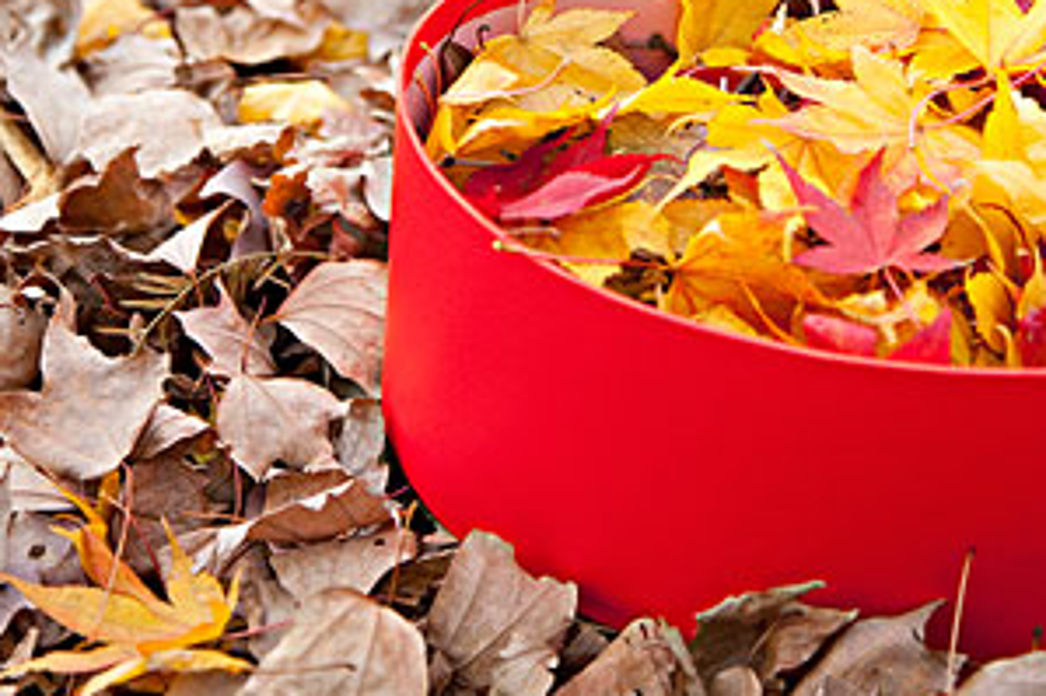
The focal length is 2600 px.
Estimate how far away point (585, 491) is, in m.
0.797
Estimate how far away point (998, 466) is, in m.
0.749
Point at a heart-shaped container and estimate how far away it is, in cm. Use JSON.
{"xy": [771, 417], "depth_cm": 74.9}
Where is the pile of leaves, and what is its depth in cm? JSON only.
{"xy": [855, 138], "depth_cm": 81.0}
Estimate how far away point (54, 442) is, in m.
0.854
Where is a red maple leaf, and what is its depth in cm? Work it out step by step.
Location: (869, 229)
Edges: (802, 208), (956, 264)
Size in pixels = √((956 - 802)² + (264 - 208)²) = 164 px
Actual size ≈ 4.9 cm
Distance = focal length × actual size / size in pixels = 2600 × 4.9 / 164 = 77.7 cm
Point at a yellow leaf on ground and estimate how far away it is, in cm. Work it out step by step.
Location: (134, 620)
Edges: (43, 613), (232, 613)
Size in pixels = 232 - 43 = 189 px
Actual size ≈ 5.8 cm
Distance = focal length × actual size / size in pixels = 2600 × 5.8 / 189 = 79.8 cm
